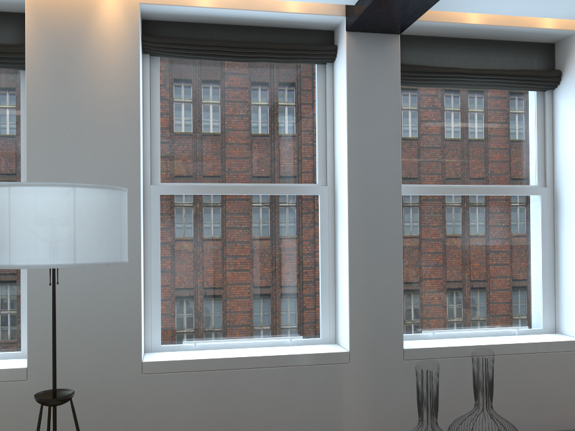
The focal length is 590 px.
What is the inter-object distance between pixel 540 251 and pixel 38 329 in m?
3.77

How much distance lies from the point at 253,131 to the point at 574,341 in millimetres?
2861

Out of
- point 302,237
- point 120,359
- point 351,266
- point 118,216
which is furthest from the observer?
point 302,237

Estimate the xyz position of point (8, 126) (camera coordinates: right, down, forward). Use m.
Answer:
(-1.90, -0.61, 3.98)

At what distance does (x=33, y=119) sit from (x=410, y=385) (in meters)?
3.08

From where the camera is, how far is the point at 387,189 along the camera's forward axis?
4.12 meters

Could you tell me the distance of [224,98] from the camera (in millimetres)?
4282

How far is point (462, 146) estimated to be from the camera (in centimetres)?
464

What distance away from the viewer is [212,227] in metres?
4.20

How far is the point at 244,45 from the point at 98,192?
195 centimetres

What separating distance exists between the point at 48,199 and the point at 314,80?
2.47m

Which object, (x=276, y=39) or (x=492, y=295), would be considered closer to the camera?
(x=276, y=39)

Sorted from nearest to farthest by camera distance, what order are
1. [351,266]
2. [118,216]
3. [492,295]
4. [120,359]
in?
[118,216] → [120,359] → [351,266] → [492,295]

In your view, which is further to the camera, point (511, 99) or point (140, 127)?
point (511, 99)

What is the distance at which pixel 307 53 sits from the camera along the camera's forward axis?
168 inches

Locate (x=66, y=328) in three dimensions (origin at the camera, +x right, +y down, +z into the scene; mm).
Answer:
(-1395, 712, 3666)

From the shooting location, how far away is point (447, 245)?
456cm

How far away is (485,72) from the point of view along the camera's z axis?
4486mm

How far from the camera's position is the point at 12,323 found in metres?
3.92

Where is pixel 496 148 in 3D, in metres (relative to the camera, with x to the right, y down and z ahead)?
(1.66, -0.54, 4.70)

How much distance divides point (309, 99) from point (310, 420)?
2307mm

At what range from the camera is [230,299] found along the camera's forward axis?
4209 mm

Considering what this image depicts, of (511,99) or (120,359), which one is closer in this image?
(120,359)
